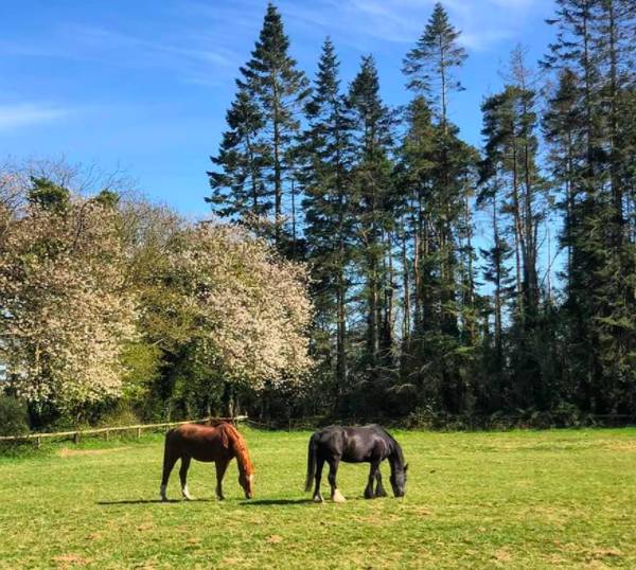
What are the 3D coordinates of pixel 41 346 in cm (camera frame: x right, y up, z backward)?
(-1152, -259, -2741)

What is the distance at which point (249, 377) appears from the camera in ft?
131

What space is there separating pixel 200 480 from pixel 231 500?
428 centimetres

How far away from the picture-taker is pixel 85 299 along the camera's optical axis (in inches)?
1099

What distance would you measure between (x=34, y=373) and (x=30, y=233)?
5871mm

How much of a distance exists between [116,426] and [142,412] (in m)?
3.86

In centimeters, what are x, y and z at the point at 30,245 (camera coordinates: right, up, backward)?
(-1217, 168, -2778)

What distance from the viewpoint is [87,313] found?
2778cm

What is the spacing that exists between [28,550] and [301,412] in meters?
38.8

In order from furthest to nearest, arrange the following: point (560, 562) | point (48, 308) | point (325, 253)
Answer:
point (325, 253) > point (48, 308) > point (560, 562)

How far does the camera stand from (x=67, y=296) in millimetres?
27531

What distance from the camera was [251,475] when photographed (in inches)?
513

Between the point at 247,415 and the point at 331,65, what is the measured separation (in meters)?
26.5

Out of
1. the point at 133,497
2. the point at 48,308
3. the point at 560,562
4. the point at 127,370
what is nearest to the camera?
the point at 560,562

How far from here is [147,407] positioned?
1497 inches

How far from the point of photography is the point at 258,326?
39062mm

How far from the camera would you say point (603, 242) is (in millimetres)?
38188

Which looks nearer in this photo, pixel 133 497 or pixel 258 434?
pixel 133 497

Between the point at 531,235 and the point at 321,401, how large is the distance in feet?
60.6

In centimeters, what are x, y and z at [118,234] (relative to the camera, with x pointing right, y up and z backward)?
(-1055, 266, -3469)

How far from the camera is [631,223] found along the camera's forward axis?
1519 inches

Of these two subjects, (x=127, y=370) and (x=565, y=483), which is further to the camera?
(x=127, y=370)

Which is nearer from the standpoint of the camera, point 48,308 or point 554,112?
point 48,308
